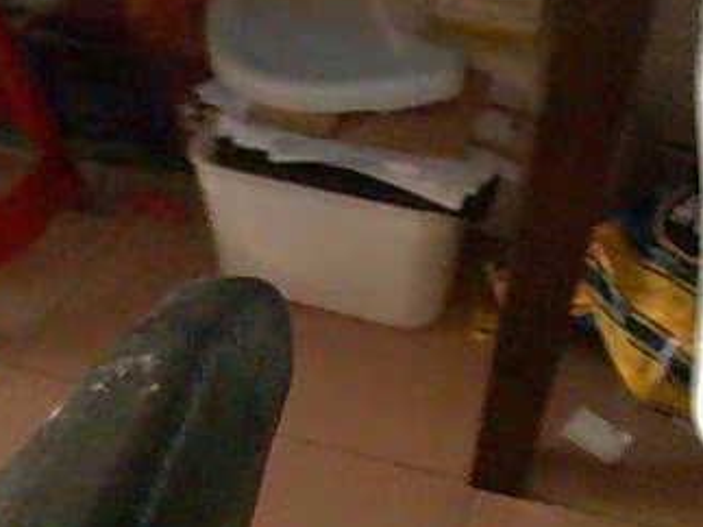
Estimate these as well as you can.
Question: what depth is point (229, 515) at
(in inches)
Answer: 3.2 inches

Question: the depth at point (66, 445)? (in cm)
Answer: 7.0 centimetres

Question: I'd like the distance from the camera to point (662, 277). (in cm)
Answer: 86.2 centimetres

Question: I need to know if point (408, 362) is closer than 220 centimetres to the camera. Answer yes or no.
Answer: yes

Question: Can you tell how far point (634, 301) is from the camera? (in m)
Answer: 0.869 metres

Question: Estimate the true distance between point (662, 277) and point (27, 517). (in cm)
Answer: 86.5 centimetres

